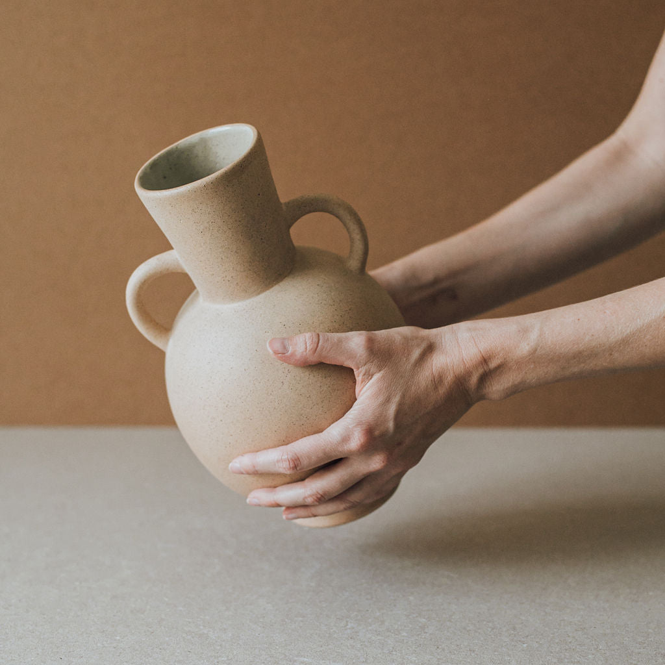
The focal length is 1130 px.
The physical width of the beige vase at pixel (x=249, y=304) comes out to 162 mm.
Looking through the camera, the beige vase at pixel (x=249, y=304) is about 769 mm away.
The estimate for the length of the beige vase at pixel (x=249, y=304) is 270 mm.
